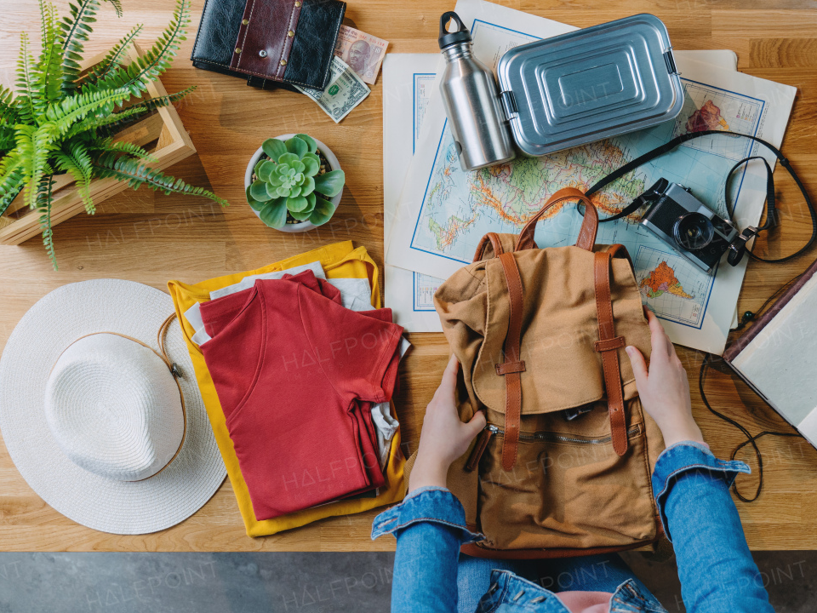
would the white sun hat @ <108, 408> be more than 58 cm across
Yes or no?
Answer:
No
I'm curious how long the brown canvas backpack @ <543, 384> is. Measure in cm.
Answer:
My estimate is 46 cm.
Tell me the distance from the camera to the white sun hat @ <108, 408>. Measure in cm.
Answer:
The camera is 87 cm from the white sun hat @ <108, 408>.
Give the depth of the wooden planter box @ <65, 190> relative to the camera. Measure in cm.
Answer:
The depth is 85 cm.
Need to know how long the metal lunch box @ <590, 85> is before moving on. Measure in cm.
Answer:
23 cm, roughly.
